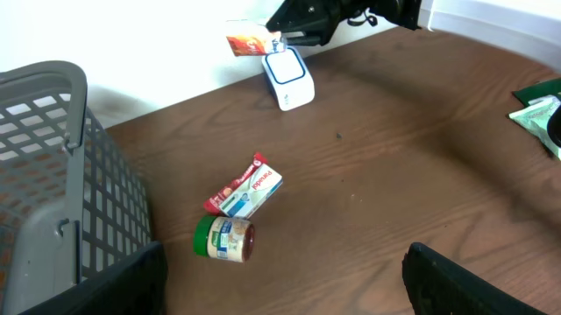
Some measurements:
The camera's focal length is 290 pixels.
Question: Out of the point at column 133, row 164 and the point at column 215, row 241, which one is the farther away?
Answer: The point at column 133, row 164.

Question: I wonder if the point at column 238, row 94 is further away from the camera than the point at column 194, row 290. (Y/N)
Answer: Y.

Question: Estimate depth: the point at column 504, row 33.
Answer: 301 mm.

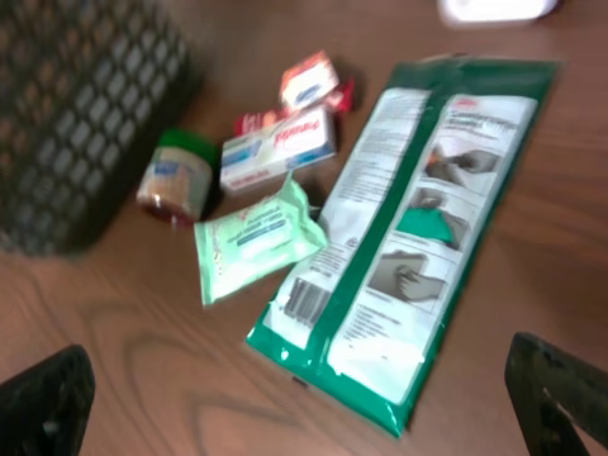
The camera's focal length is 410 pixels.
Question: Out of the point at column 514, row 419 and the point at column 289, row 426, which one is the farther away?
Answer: The point at column 289, row 426.

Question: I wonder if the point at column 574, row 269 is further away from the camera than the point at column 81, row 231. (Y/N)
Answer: N.

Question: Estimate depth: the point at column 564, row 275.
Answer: 261 mm.

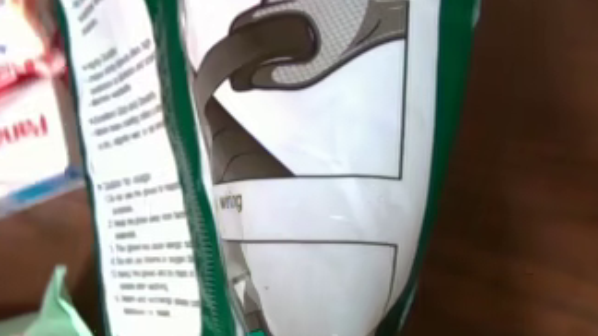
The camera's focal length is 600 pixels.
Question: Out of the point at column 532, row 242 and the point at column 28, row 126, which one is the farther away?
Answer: The point at column 28, row 126.

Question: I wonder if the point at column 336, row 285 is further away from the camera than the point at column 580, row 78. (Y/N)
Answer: N.

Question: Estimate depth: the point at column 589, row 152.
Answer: 249 mm.

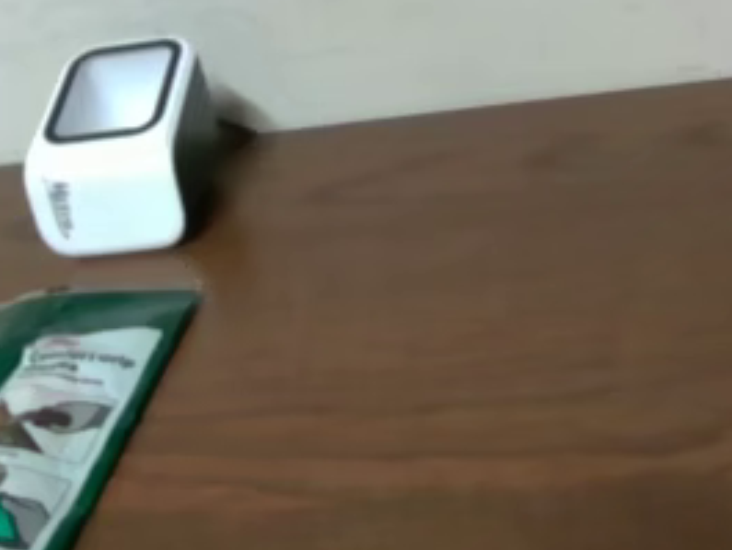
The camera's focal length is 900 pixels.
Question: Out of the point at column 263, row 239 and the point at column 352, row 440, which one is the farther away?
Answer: The point at column 263, row 239.

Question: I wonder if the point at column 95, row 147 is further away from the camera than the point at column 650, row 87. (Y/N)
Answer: N.

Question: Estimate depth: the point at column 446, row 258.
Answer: 455 mm.

